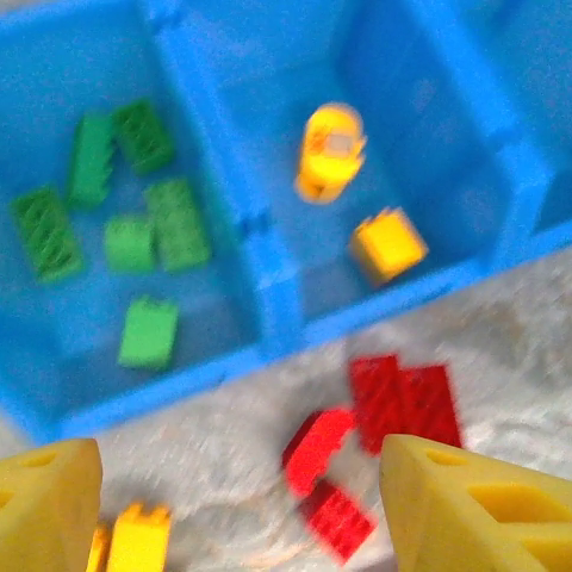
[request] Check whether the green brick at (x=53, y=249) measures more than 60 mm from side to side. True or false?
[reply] false
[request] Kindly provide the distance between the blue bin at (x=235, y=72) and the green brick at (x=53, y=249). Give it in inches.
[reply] That's roughly 7.7 in.
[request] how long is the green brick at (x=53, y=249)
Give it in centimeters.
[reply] Estimated 6.4 cm.
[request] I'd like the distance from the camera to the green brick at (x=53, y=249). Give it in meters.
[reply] Roughly 0.324 m from the viewpoint.
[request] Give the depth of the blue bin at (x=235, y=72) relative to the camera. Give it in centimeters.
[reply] Close to 36.4 cm.
